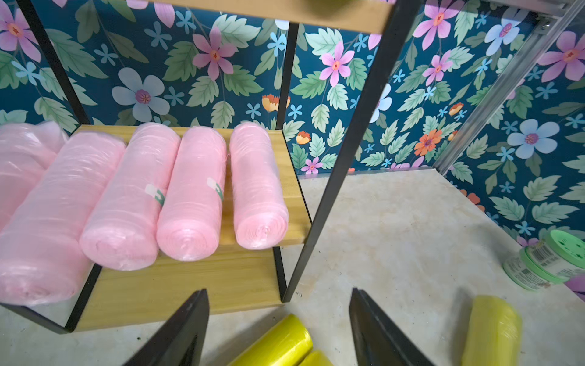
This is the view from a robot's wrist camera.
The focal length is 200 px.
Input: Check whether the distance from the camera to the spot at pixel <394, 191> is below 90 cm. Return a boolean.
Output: true
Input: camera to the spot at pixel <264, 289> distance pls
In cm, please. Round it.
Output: 33
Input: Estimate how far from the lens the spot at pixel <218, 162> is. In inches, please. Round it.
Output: 8
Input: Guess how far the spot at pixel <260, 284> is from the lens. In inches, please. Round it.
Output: 13
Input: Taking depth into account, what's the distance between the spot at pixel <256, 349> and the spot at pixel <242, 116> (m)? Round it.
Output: 0.38
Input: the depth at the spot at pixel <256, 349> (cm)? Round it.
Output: 25
